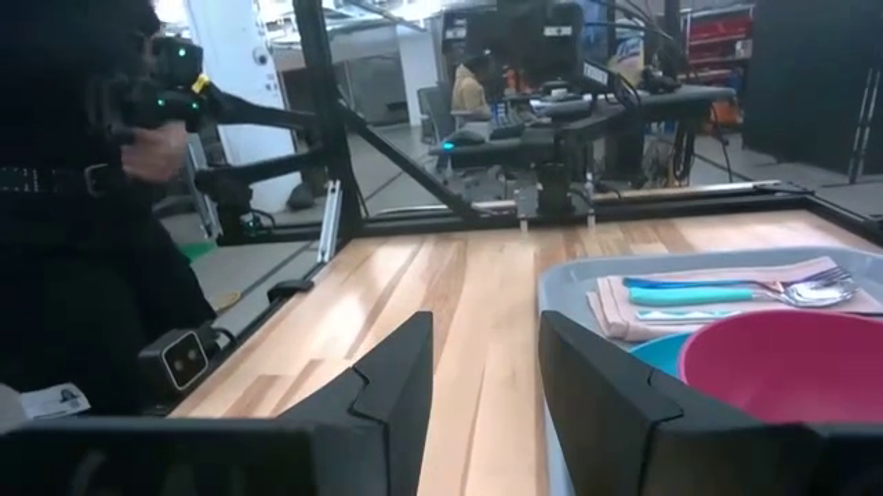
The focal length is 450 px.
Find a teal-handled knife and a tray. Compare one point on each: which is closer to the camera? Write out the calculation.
Teal-handled knife: pixel (676, 296), depth ≈ 43.4 cm
Tray: pixel (569, 280), depth ≈ 51.4 cm
Compare the depths: 43.4 < 51.4
Closer to the camera: teal-handled knife
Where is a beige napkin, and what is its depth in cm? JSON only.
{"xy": [614, 310], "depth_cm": 43.0}
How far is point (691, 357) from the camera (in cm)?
24.7
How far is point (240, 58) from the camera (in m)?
3.894
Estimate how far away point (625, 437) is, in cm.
6.5
